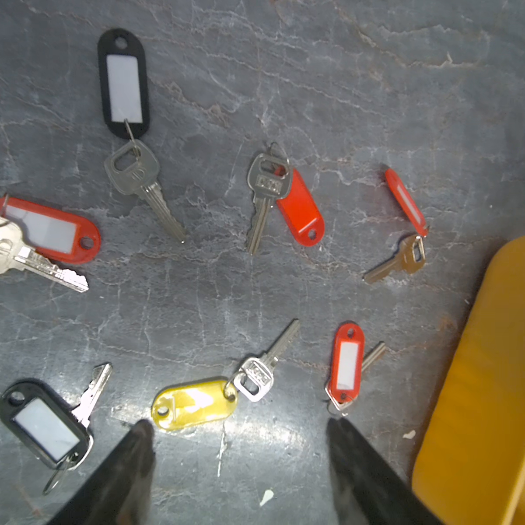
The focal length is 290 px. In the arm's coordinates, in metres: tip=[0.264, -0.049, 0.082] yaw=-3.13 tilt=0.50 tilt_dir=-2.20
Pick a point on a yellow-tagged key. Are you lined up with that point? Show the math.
Yellow-tagged key: at (194, 404)
Where the gripper would land: (198, 349)
Error right in the picture ≈ -0.003 m
Error up in the picture ≈ -0.028 m
Picture right, in the arm's axes = (cos(yaw), sin(yaw)) = (cos(-3.13), sin(-3.13)) = (-1.000, -0.012)
Picture up, in the arm's axes = (-sin(yaw), cos(yaw)) = (0.012, -1.000)
Move = error right × picture right + error up × picture up = -0.003 × (-1.000, -0.012) + (-0.028) × (0.012, -1.000) = (0.003, 0.028) m
New position = tip + move = (0.264, -0.049) + (0.003, 0.028) = (0.267, -0.021) m
Length of the move = √(0.003² + 0.028²) = 0.028 m
Lined up (within 0.02 m)? 0.028 ≥ 0.02, so no
